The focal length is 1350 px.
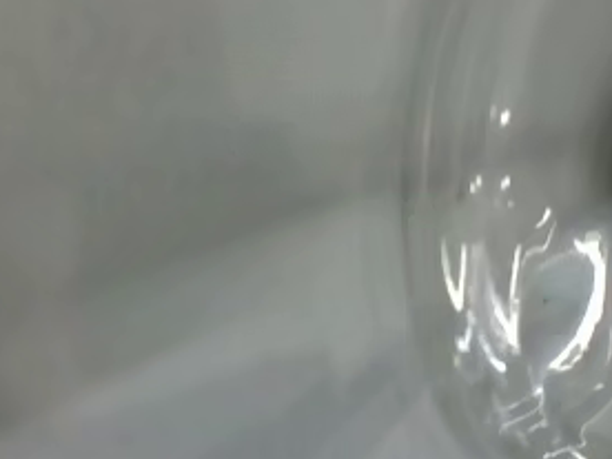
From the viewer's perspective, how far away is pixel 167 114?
13.5cm

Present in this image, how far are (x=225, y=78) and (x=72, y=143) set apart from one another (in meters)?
0.022

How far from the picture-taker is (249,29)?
14.4 centimetres

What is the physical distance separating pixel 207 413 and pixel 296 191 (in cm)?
2.7

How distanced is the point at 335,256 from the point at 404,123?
21 mm

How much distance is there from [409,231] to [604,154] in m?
0.056

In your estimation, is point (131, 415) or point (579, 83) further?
point (579, 83)

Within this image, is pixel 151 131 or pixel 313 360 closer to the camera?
pixel 151 131

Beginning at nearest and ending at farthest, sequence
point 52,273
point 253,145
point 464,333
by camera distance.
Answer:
point 52,273 → point 253,145 → point 464,333

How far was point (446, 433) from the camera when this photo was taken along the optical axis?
184 millimetres

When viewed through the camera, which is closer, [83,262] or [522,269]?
[83,262]

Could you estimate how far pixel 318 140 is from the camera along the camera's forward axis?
155mm

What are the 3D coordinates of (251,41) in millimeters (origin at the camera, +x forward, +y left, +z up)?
(144, 6, 20)

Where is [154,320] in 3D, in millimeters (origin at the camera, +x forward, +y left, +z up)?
(136, 15, -9)

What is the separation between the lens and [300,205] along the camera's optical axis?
0.153 m

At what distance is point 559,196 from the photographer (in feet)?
0.669

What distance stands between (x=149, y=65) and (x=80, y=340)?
1.08 inches

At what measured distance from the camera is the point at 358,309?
0.164m

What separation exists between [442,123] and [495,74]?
14 mm

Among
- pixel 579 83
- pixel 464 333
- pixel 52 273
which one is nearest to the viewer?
pixel 52 273

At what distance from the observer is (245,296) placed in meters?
0.147

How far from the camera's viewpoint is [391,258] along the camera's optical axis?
0.169m

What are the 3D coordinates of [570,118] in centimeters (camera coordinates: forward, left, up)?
(20.4, -4.0, 1.7)
